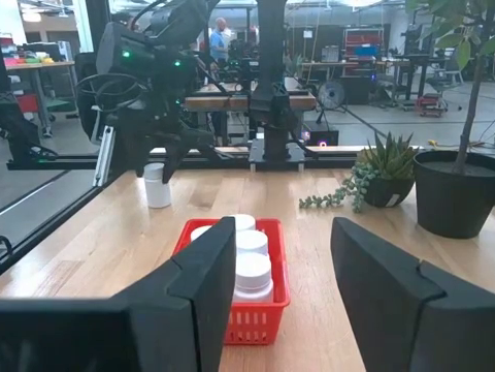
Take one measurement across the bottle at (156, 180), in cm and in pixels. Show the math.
Actual size ≈ 7.4 cm
Edge pixels: (154, 164), (160, 207)
Size in the image = √((160 − 154)² + (207 − 164)²) = 43 px
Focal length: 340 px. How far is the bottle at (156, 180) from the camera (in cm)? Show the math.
Depth = focal length × actual size / size in the image = 340 × 7.4 / 43 = 58.5 cm
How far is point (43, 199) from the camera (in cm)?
252.7
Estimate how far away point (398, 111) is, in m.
4.520
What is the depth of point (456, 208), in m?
0.445
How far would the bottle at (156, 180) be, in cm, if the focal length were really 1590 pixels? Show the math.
Depth = focal length × actual size / size in the image = 1590 × 7.4 / 43 = 273.6 cm
